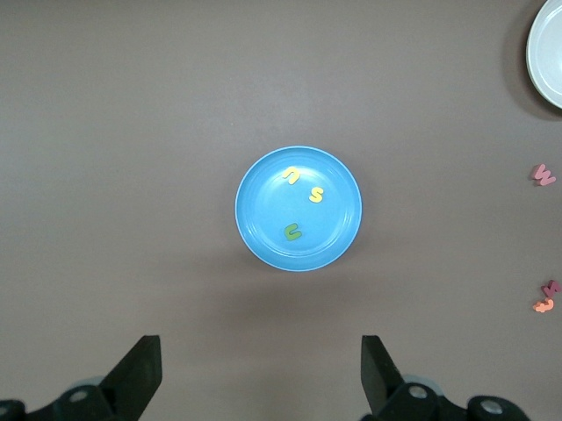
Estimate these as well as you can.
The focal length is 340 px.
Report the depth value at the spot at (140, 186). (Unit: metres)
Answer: ~0.551 metres.
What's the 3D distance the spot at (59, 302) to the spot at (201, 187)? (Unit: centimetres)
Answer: ~31.6 centimetres.
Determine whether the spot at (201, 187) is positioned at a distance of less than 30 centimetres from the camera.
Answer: No.
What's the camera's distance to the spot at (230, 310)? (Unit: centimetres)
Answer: ~57.5 centimetres.
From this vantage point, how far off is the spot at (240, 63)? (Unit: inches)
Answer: ~20.8 inches.
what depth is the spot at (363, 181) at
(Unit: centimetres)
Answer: ~55.0 centimetres.
